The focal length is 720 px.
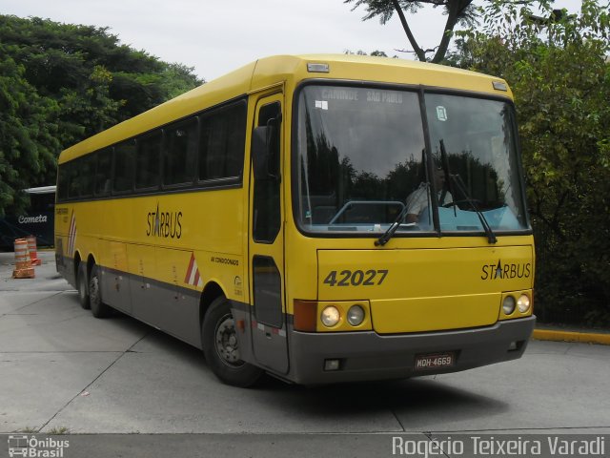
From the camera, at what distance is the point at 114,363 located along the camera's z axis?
28.7 feet

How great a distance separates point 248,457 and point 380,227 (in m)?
2.08

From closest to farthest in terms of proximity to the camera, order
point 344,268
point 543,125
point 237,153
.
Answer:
point 344,268, point 237,153, point 543,125

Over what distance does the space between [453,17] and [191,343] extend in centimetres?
2179

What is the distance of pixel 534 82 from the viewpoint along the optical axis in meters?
11.1

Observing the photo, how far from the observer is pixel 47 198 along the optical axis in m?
37.0

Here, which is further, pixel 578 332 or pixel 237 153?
pixel 578 332

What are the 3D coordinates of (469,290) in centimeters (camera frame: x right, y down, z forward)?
(142, 53, 617)

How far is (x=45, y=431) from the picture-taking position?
5.95m

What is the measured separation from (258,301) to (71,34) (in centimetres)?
3606

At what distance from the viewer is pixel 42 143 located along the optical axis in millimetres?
27703

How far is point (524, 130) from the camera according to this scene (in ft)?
36.0

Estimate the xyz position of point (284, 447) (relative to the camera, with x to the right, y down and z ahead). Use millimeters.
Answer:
(-158, 1681, 5531)

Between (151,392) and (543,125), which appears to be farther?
(543,125)

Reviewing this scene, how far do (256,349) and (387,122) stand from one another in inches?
91.3

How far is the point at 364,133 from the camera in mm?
6043

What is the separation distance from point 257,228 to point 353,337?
141cm

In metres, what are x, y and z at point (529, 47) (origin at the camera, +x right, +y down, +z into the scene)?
(3.90, -3.16, 12.45)

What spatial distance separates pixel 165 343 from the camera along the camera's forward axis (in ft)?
33.2

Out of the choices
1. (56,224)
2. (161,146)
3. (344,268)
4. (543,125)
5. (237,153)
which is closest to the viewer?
(344,268)

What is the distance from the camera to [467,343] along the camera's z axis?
6.16m

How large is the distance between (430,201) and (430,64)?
1.57 metres

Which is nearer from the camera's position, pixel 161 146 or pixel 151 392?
pixel 151 392
